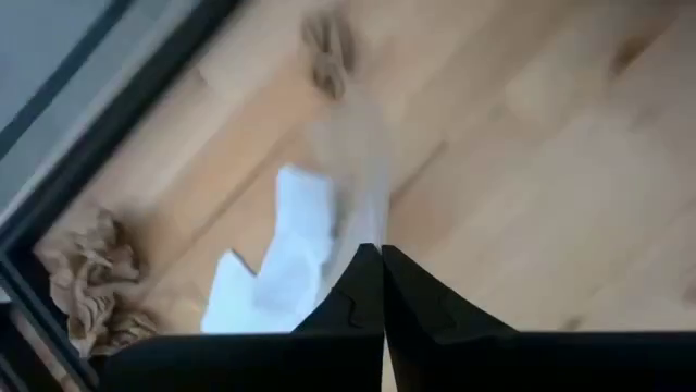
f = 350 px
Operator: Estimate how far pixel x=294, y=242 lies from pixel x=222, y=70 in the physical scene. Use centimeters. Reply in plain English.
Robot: About 14 cm.
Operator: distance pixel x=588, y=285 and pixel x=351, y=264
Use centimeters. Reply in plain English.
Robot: Straight line: 21 cm.
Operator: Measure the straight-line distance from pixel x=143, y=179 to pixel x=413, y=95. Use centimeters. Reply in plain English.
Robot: approx 22 cm
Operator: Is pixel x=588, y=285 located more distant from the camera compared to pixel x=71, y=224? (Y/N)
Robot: N
